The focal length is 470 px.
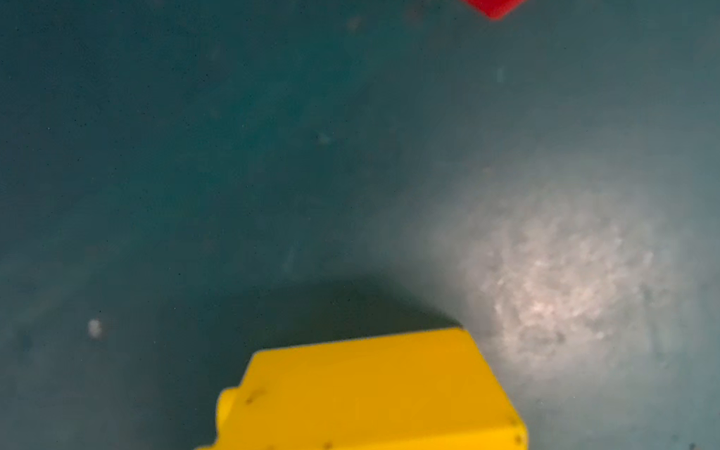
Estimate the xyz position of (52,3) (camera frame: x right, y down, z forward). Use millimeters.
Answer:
(-45, -30, 76)

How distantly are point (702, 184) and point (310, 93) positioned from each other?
7.0cm

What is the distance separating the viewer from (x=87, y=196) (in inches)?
3.18

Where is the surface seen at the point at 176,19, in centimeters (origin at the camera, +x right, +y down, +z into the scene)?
(-2.7, -2.8, 7.6)

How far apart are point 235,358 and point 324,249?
2.5cm

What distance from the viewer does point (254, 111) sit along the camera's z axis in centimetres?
7.8

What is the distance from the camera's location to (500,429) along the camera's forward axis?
0.057 metres

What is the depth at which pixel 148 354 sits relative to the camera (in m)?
0.086

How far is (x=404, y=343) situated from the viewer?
7.9 cm

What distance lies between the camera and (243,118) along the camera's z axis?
7.8 centimetres

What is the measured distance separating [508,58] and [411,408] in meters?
0.053

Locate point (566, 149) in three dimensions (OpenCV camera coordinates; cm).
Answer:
(3.6, -1.2, 8.0)

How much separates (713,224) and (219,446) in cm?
9.0

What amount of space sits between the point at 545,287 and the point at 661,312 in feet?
0.079

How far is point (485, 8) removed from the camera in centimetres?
7.2

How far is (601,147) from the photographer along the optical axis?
0.080 m

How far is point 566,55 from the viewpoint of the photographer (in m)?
0.077

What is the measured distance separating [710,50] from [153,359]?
108 millimetres
